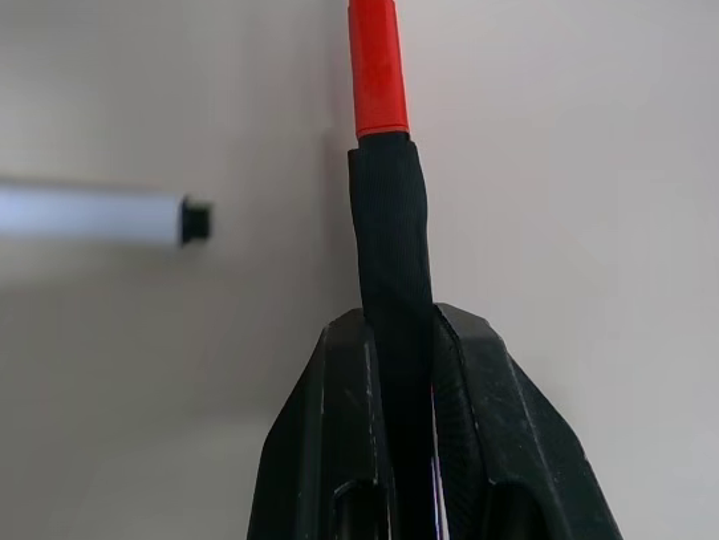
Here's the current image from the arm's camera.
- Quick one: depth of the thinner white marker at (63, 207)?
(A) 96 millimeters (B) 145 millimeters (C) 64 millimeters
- A
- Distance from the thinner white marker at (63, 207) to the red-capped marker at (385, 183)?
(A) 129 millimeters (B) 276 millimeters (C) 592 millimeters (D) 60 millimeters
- D
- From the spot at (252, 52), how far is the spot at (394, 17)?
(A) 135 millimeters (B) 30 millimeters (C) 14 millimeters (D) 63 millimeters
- B
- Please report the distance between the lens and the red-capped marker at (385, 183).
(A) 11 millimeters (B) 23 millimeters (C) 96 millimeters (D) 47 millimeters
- C
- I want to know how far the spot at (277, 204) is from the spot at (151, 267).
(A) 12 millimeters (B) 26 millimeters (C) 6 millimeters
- B
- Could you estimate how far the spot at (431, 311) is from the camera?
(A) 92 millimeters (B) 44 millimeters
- A
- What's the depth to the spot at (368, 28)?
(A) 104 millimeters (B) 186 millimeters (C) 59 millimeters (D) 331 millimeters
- A
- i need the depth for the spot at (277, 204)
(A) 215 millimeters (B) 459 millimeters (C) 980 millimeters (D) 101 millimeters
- D
